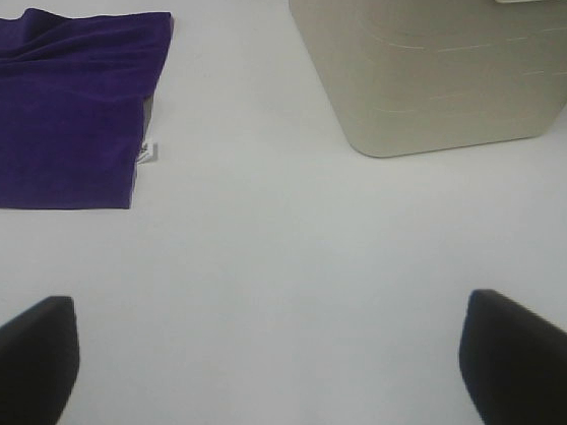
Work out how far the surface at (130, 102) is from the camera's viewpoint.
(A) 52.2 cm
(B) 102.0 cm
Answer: (A) 52.2 cm
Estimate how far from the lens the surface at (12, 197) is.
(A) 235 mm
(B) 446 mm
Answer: (B) 446 mm
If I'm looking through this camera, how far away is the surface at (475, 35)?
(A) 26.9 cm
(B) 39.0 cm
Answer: (B) 39.0 cm
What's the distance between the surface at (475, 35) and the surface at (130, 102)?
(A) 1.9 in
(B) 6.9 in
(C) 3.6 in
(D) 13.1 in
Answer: (D) 13.1 in
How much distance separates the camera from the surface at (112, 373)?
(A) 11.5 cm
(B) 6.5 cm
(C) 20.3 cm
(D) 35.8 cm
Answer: (D) 35.8 cm
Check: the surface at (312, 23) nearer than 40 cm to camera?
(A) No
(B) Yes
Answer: (A) No
